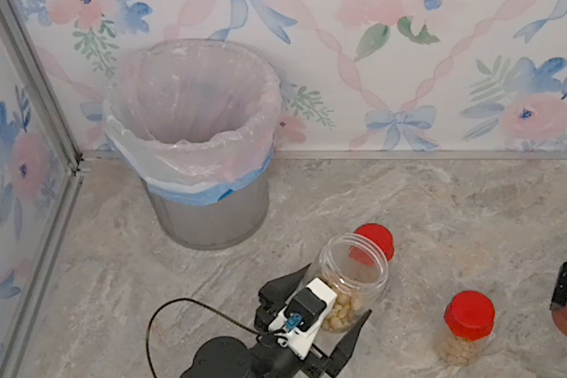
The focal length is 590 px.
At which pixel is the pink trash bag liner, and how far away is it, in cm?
(196, 120), 106.9 cm
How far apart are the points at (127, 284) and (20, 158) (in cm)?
31.2
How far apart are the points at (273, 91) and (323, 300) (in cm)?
44.1
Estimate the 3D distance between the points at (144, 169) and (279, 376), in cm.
42.6
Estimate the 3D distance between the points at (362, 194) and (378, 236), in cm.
23.8
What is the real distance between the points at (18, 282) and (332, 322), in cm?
68.1
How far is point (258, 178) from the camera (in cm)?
94.3
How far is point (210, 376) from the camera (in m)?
0.56
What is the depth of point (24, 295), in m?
1.08
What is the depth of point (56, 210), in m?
1.20
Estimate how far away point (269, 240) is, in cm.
109.7
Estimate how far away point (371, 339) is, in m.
0.97
